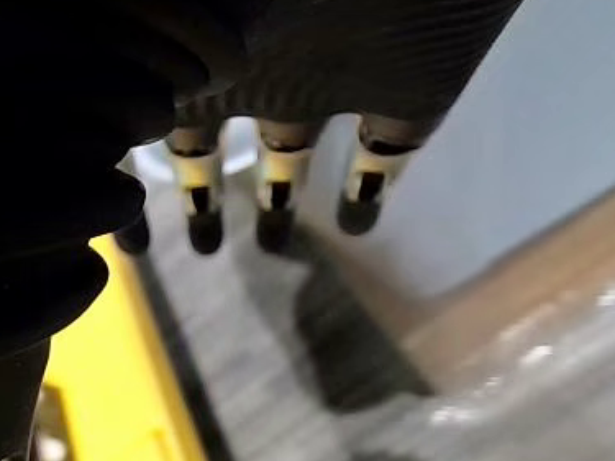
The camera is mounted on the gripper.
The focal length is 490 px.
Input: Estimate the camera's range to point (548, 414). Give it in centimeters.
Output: 55.2
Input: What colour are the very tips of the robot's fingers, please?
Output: Black
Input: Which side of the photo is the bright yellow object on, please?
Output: The left side, near the bottom
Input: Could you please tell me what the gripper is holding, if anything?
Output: The gripper doesn't appear to be holding anything.
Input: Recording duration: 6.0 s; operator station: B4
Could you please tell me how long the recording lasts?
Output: The recording lasts 6.0 s.
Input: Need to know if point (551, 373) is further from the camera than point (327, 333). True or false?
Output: False.
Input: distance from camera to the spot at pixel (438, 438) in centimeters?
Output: 57.3
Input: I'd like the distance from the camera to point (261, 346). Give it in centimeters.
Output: 71.0
